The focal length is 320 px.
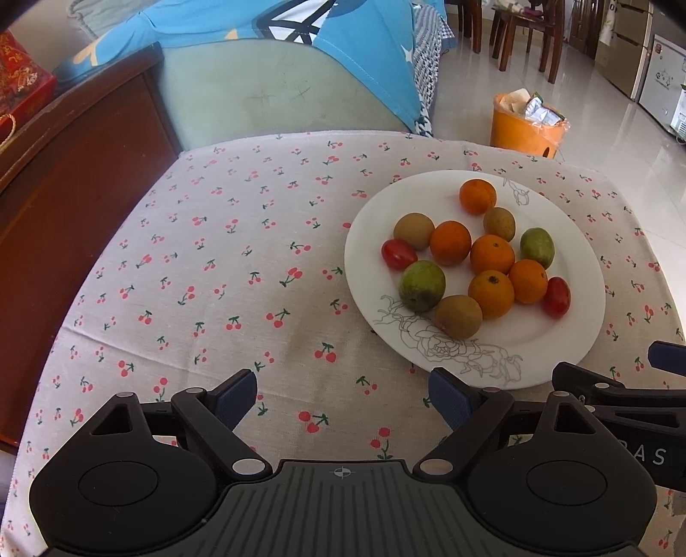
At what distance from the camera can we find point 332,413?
178 mm

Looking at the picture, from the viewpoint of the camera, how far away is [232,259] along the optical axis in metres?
0.250

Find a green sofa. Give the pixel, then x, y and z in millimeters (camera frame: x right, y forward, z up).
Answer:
(266, 93), at (-88, 307, 234)

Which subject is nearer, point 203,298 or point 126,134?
point 203,298

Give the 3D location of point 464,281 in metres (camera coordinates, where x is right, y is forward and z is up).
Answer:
(0.084, 0.214, 0.011)

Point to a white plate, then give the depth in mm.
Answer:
(556, 342), 174 mm

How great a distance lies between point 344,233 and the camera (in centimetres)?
25.6

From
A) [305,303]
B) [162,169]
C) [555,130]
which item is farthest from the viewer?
[555,130]

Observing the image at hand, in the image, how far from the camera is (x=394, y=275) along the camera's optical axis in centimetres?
22.0

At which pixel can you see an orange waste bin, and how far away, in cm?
[525, 129], 54.9 cm

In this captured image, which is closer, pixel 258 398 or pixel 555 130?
pixel 258 398

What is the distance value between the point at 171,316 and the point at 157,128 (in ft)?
0.924

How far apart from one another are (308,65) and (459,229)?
23.8 cm

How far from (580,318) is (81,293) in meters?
0.431

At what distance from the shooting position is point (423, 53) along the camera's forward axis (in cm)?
58.9

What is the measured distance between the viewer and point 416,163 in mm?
304

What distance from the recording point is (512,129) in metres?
0.574

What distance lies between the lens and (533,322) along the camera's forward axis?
189 mm

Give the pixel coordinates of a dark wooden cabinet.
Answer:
[64, 181]

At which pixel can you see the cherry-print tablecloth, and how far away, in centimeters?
(235, 257), 25.1 centimeters

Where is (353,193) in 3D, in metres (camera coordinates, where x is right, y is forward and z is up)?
(0.008, 0.285, 0.095)

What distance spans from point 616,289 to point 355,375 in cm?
23.0
